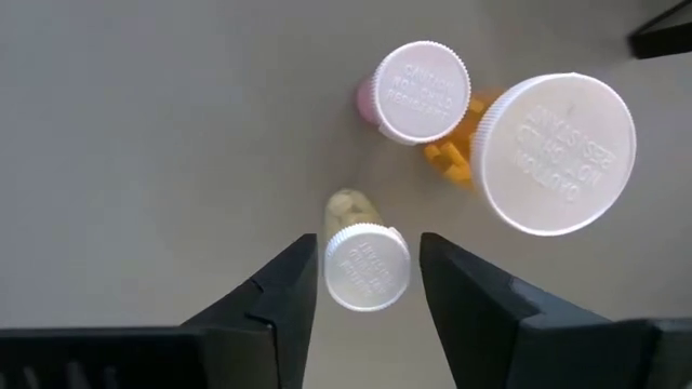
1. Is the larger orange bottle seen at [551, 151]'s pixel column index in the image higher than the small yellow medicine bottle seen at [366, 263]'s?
Yes.
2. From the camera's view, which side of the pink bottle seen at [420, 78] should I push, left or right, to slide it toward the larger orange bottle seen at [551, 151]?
Left.
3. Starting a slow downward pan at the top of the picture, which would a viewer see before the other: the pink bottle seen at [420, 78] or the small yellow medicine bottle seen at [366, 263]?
The pink bottle.
